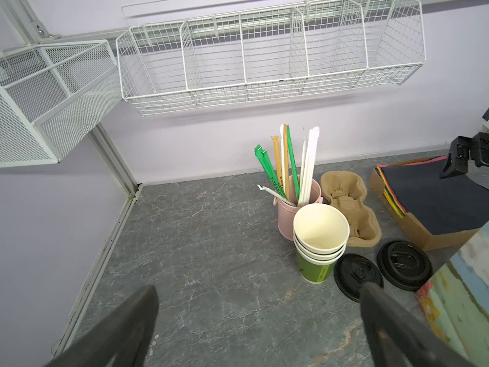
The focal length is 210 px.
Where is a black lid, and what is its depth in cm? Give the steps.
Location: (355, 269)
Edges: (338, 285), (374, 264)
Apparent span = √((374 - 338)² + (285 - 264)²) = 42 px
Actual span ≈ 8.5 cm
Distance from the camera = focal length · actual span / apparent span = 210 · 8.5 / 42 = 42.5 cm
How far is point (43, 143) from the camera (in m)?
0.278
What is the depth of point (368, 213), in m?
0.461
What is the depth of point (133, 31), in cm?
43.4
